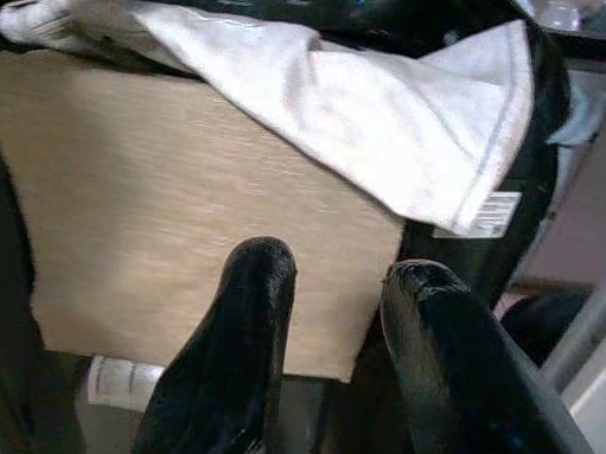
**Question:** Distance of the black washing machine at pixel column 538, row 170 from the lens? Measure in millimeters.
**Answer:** 367 mm.

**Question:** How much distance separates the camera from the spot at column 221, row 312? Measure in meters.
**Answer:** 0.073 m.

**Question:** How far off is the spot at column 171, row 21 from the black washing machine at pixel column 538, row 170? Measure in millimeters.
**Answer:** 290 mm.

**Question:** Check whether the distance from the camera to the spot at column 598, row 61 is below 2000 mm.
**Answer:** Yes.

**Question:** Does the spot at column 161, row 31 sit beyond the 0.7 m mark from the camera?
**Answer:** No.

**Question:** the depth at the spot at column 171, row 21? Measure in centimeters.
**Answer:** 32.3 cm.

